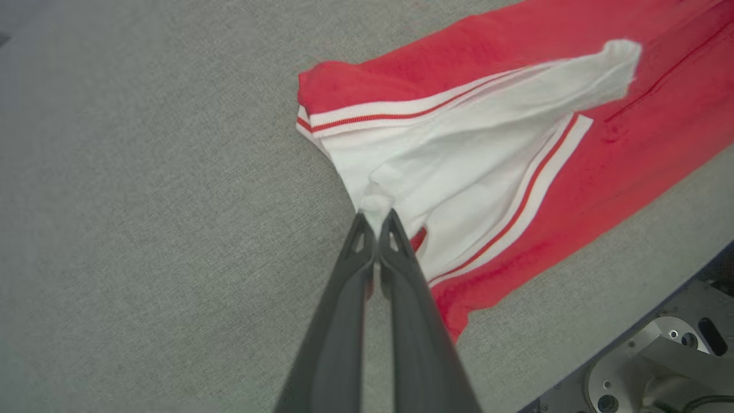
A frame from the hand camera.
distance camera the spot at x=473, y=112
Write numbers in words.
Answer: Six inches.
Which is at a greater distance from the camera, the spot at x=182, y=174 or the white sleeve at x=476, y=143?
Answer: The spot at x=182, y=174.
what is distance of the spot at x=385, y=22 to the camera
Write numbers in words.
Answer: Eight inches.
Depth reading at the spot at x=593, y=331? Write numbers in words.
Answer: Seven inches.
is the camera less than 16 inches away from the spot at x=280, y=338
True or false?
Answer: True.
